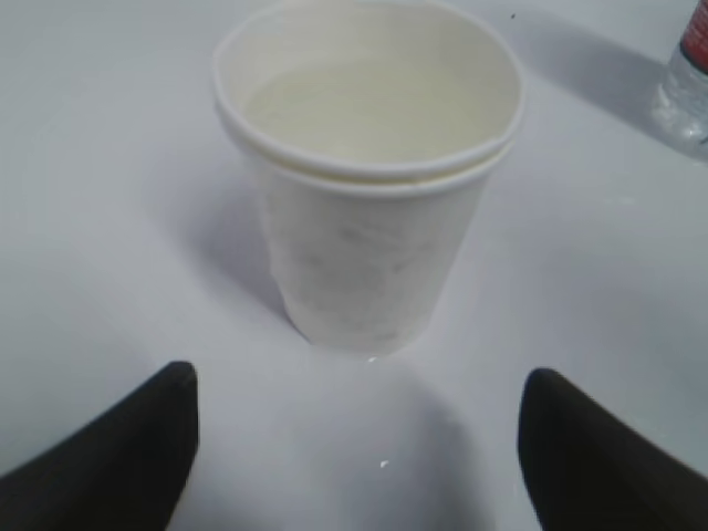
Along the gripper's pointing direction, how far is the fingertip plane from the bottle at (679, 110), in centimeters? 14.6 centimeters.
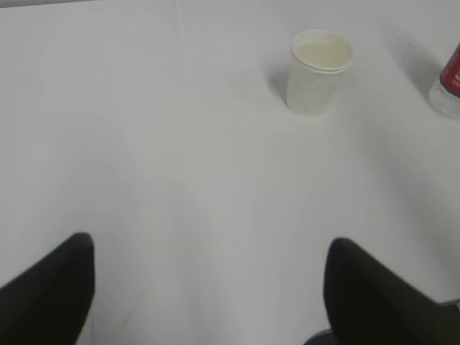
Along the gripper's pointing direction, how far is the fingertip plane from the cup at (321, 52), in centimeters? 36.3 centimeters.
